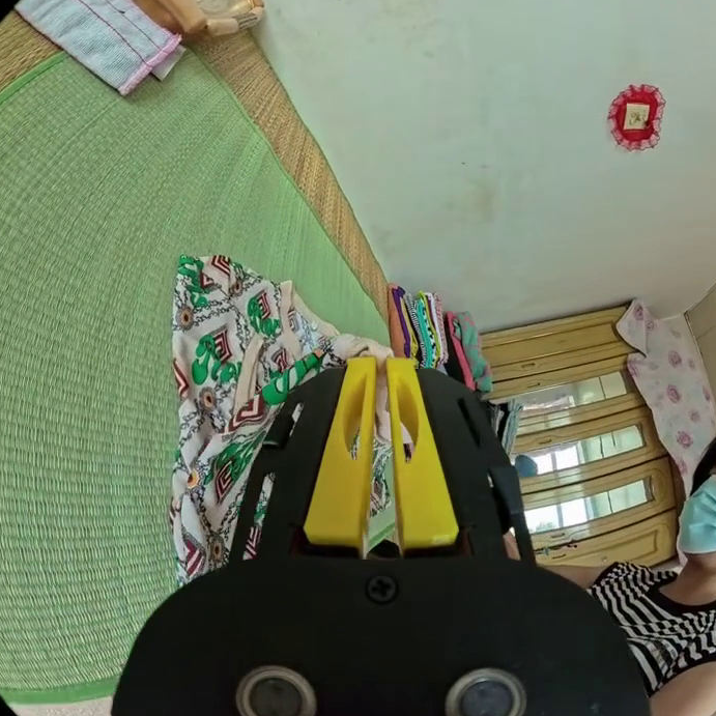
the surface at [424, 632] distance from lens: 3.7 cm
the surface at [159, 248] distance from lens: 27.2 cm
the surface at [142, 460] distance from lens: 23.1 cm
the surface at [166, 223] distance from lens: 28.0 cm
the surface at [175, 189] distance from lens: 29.1 cm
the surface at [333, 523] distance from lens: 6.4 cm
